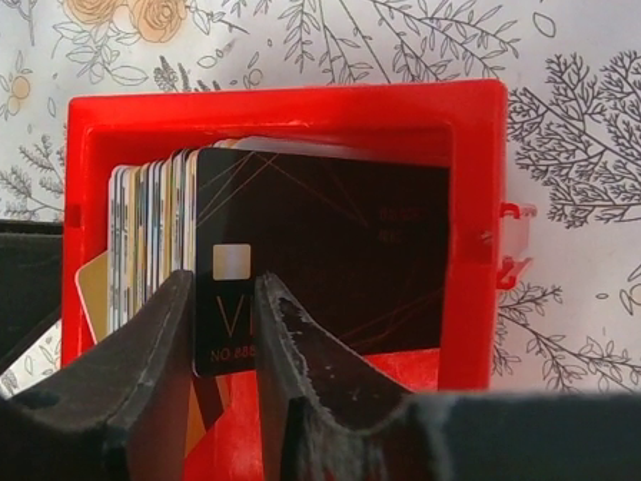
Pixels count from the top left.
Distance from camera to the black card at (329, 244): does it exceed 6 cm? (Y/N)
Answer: Y
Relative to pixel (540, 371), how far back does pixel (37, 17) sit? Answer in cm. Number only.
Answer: 7
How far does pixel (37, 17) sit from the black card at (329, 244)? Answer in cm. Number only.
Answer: 21
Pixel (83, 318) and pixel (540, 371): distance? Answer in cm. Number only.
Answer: 14
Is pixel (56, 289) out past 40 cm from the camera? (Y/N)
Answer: N
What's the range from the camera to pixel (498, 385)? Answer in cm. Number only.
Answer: 21
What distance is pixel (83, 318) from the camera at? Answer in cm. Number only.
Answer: 18
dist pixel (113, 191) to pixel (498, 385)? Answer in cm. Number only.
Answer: 14
